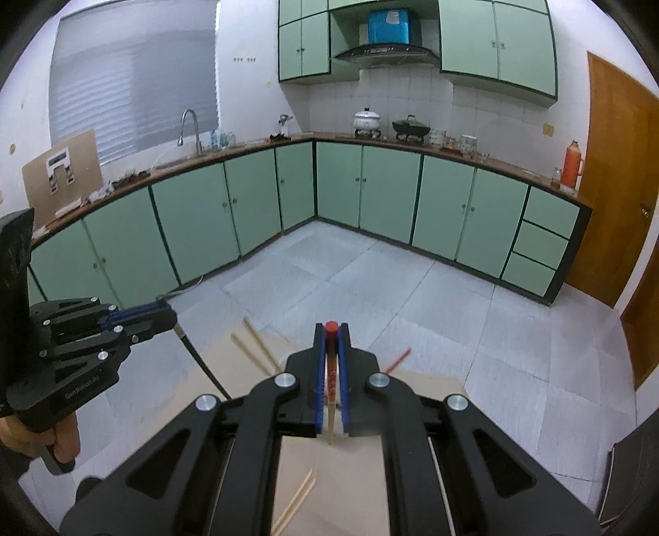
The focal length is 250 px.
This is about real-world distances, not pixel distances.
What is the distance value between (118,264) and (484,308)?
86.65 inches

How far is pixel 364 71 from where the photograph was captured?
1814mm

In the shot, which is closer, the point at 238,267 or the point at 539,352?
the point at 539,352

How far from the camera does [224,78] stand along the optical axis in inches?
60.55

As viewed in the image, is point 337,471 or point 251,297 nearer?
point 337,471

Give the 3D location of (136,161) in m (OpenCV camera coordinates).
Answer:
(-1.405, -0.785, 1.306)

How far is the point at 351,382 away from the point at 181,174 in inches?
60.33

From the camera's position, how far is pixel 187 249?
1.419m

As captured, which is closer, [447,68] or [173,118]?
[447,68]

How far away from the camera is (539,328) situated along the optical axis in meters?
1.162

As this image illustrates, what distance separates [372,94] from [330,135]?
589mm

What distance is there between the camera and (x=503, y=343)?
3.662 feet

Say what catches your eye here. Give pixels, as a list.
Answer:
- table [299,499]
- red-topped chopstick [330,388]

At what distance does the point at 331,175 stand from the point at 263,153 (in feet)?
2.078

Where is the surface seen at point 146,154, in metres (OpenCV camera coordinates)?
(-1.352, -0.847, 1.340)

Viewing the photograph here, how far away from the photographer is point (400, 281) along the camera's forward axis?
63.04 inches

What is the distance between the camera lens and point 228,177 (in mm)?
1454

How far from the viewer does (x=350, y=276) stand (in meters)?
1.654
